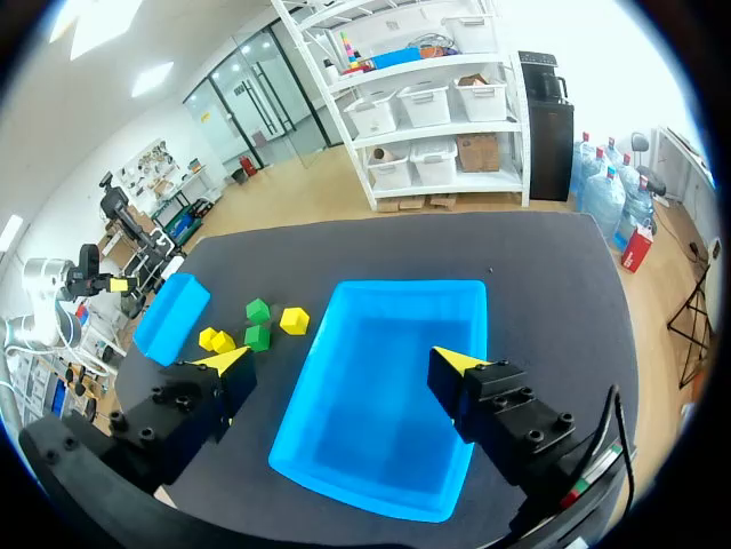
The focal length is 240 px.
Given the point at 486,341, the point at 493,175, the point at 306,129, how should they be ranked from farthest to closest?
the point at 306,129 > the point at 493,175 > the point at 486,341

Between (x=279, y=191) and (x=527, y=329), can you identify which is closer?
(x=527, y=329)

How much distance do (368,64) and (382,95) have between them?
0.842 feet

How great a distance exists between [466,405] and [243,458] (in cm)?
34.1

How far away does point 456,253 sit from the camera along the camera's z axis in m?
0.344

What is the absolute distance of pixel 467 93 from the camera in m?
0.905

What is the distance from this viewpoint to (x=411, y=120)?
45.89 inches

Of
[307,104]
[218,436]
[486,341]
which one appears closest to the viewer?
[218,436]

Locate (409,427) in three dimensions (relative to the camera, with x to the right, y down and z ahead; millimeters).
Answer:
(61, 169, 210)

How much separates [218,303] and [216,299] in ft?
0.071

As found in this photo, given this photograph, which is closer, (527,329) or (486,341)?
(486,341)

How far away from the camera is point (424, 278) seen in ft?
1.109

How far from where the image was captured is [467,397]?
0.067 m

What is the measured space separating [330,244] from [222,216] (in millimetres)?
3391

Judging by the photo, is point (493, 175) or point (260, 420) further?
point (493, 175)

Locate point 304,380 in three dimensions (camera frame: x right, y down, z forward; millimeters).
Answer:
(-48, 116, 225)

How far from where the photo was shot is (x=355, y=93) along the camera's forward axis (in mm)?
1502

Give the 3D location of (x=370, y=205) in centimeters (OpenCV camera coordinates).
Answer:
(14.4, -46.1, 176.2)

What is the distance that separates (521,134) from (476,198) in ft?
1.878

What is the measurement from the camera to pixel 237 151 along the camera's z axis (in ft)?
12.864

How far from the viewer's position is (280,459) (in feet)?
0.574

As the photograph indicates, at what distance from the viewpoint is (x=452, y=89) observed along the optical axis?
1.043 meters

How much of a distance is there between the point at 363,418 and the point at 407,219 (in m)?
0.345
